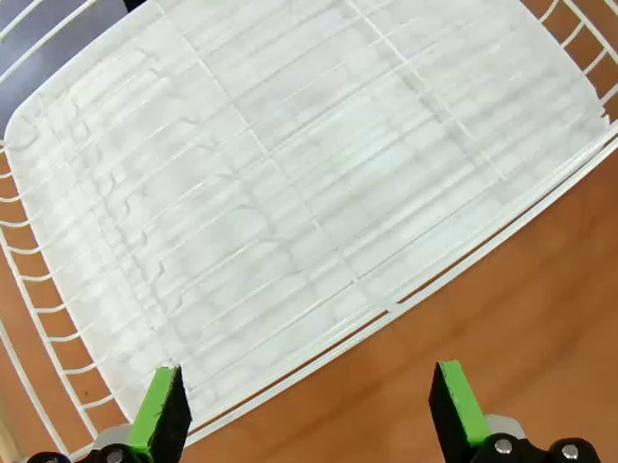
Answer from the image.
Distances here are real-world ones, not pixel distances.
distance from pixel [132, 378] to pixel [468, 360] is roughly 23.9 centimeters
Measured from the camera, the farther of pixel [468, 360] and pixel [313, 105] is pixel [313, 105].
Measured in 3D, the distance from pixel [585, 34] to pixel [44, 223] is 48.4 centimeters.
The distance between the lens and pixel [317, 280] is 29.0 centimeters.
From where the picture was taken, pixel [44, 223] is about 32.5 centimeters away.
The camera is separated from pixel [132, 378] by 29.6 centimeters.
